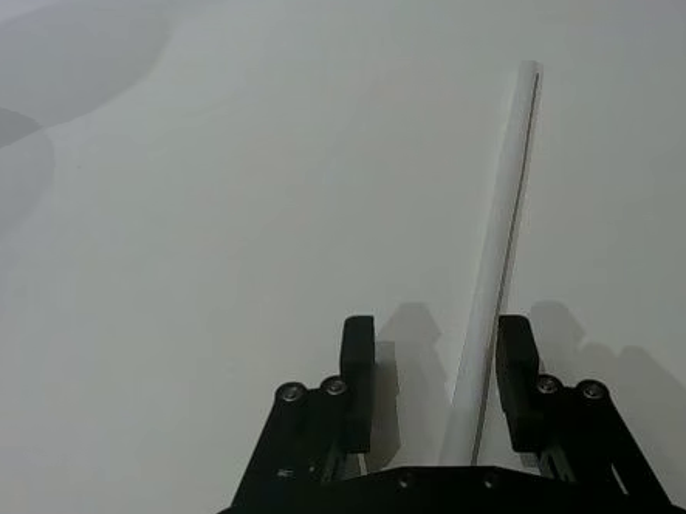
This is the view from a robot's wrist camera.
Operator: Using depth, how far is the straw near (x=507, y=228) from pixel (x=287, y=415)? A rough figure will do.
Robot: Around 103 mm, point to point.
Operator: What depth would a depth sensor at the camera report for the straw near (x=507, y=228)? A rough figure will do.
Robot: Close to 205 mm.
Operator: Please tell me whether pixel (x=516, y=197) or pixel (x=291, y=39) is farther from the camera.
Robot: Looks like pixel (x=291, y=39).
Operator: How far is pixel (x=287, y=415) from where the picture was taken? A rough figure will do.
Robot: Maybe 146 mm.
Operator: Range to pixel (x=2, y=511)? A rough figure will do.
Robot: Somewhere near 162 mm.
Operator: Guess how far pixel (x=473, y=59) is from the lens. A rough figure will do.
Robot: About 265 mm.
